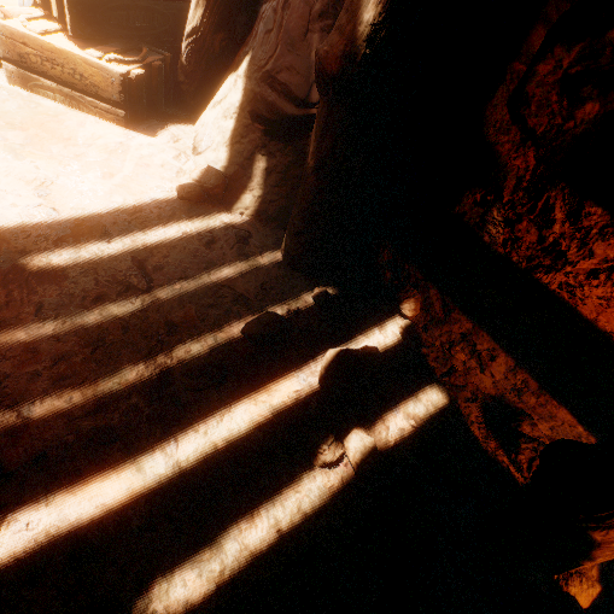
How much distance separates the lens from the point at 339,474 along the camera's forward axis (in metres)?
1.90

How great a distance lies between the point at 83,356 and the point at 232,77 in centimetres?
230

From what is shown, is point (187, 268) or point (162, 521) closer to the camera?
point (162, 521)

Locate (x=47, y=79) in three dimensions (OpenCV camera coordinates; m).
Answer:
(-2.03, -1.80, 2.97)

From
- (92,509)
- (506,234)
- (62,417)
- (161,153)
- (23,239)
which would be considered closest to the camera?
(92,509)

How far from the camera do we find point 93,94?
294 cm

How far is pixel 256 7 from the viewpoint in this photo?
2699mm

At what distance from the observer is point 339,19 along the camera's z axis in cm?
162

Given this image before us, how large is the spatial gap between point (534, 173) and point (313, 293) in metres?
1.39

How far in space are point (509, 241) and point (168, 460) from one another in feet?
6.43

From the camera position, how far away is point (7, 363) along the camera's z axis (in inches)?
70.9

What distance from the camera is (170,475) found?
1710 millimetres

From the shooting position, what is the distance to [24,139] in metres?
2.73

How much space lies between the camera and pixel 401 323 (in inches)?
103

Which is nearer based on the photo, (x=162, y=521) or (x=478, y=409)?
(x=162, y=521)

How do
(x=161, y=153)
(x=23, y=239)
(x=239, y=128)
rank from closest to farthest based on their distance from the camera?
1. (x=23, y=239)
2. (x=239, y=128)
3. (x=161, y=153)

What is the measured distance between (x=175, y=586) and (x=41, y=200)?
2.25m

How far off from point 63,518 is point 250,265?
5.11 feet

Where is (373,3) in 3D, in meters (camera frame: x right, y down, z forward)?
(0.27, -1.26, 1.49)

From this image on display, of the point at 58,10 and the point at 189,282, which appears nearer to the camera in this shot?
the point at 189,282

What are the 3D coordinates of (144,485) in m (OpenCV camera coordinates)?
(-0.67, 0.73, 1.68)

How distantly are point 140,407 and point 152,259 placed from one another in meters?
0.93

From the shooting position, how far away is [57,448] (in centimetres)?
165
